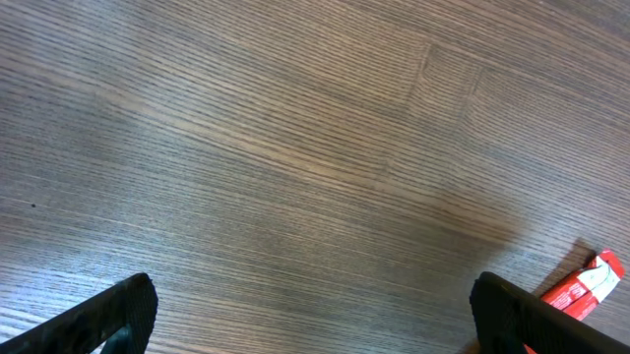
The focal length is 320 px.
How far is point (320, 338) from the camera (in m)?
0.205
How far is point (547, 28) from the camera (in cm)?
20.1
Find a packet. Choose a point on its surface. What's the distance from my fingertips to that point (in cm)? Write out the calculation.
Where the fingertips would meet: at (313, 290), depth ≈ 9.5 cm
Packet: at (583, 288), depth ≈ 22.0 cm
Forward = object depth - fingertip depth = 22.0 - 9.5 = 12.5 cm
Right of the fingertips ≈ 18.7 cm
Down from the fingertips ≈ 4.4 cm
Total distance = sqrt(forward^2 + right^2 + down^2) = sqrt(12.5^2 + 18.7^2 + 4.4^2) = 22.9 cm
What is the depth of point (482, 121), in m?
0.203
